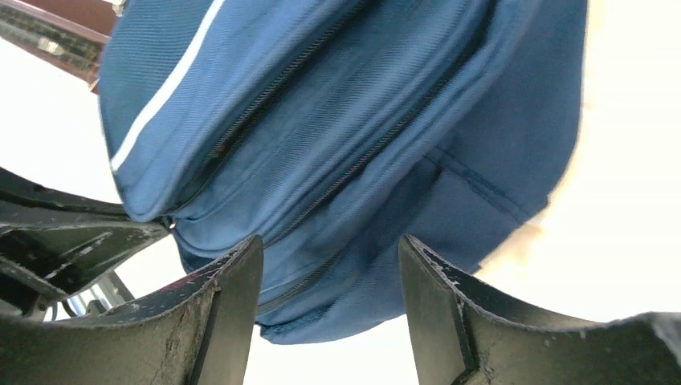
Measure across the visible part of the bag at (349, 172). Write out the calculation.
Physical size ≈ 25.2 cm
Edge pixels: (112, 172), (562, 172)
Size in the image = 562 − 112 = 450 px
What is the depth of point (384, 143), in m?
0.150
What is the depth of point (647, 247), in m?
0.157
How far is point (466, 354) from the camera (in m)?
0.074
